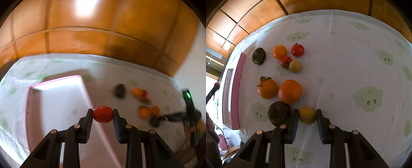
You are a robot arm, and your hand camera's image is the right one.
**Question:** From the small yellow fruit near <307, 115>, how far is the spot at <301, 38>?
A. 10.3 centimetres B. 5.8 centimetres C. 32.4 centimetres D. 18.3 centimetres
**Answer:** D. 18.3 centimetres

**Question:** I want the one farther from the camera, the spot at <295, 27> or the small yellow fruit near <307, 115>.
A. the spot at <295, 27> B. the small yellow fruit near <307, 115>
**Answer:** A. the spot at <295, 27>

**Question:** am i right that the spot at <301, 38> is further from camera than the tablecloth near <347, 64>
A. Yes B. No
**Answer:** A. Yes

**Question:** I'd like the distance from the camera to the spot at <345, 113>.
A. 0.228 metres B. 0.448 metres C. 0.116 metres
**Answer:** C. 0.116 metres

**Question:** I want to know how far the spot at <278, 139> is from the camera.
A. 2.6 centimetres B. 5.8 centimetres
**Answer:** B. 5.8 centimetres

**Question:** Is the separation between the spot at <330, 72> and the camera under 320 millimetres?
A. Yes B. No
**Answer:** A. Yes

